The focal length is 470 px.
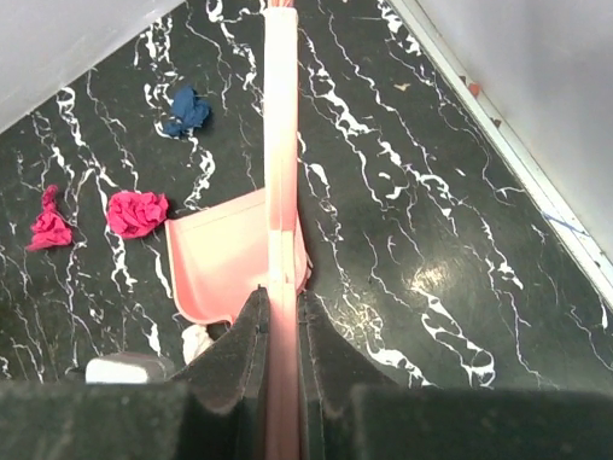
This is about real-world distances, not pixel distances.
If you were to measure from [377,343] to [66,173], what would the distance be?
413 mm

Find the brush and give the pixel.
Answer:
(281, 127)

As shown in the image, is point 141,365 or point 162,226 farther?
point 162,226

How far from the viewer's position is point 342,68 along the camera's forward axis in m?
0.495

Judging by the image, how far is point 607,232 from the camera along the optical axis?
37.3 centimetres

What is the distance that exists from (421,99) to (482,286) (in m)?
0.188

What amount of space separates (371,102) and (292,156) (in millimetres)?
366

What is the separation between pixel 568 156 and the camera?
14.47 inches

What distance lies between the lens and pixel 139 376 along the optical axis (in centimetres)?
23.1

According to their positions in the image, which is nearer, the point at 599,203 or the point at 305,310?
the point at 305,310

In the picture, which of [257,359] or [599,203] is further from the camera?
[599,203]

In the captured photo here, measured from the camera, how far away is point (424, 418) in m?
0.037

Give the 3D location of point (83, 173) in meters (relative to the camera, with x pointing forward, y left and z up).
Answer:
(0.553, 0.265, 0.067)

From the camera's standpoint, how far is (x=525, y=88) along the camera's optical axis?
1.238ft

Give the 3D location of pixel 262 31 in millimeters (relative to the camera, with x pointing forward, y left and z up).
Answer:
(539, 50, 225)

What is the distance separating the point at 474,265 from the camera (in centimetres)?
42.3

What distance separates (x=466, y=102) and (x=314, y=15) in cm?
19.1

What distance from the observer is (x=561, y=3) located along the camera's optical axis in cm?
28.4
